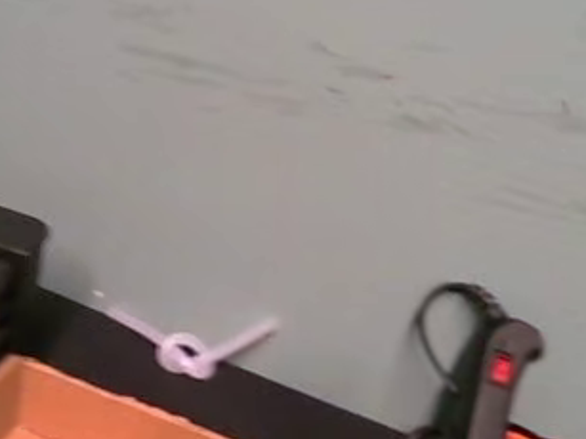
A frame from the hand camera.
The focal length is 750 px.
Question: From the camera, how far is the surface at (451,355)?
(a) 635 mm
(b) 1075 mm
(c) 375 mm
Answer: (c)

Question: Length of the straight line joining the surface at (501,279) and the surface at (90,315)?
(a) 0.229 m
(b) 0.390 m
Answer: (a)

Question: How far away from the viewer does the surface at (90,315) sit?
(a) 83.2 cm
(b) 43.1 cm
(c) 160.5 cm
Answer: (b)

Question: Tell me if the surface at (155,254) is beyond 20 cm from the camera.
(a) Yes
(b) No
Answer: (a)

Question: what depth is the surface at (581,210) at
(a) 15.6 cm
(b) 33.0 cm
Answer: (b)

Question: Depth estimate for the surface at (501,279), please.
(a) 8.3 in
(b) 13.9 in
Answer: (b)

